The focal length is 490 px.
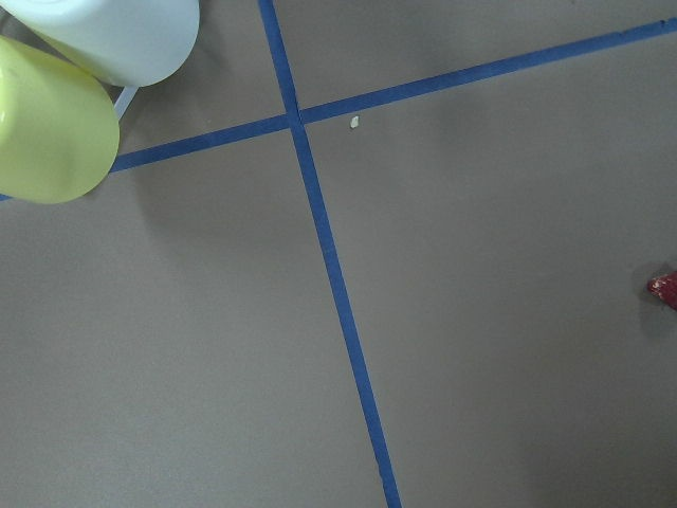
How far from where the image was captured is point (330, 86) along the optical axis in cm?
33.1

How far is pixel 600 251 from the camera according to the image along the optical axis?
34.6cm

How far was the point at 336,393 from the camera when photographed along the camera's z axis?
346mm

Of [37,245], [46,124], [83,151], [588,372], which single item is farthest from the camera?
[588,372]

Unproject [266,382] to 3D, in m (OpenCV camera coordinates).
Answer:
(-0.051, 0.088, 0.343)

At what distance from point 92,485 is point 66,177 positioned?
23.2 cm

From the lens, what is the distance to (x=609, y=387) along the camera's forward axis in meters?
0.35

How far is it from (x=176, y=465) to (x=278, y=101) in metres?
0.26

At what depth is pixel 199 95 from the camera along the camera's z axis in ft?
1.08

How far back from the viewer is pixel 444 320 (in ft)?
1.13

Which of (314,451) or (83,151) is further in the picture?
(314,451)

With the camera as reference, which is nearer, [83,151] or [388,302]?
[83,151]

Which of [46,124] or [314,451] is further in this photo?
[314,451]

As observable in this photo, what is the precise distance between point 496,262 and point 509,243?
0.63 inches

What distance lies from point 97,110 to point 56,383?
0.20 metres

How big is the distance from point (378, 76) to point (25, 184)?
22.0 cm

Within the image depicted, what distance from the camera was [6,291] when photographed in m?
0.33

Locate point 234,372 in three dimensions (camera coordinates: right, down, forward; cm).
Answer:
(-7.3, 8.0, 34.2)

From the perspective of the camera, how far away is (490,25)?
332 millimetres

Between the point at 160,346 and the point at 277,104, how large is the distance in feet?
0.60

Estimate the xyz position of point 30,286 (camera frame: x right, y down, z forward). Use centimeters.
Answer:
(-20.9, 2.0, 33.1)

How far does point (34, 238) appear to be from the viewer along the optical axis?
329 millimetres

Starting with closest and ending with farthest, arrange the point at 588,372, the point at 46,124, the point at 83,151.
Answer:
the point at 46,124, the point at 83,151, the point at 588,372
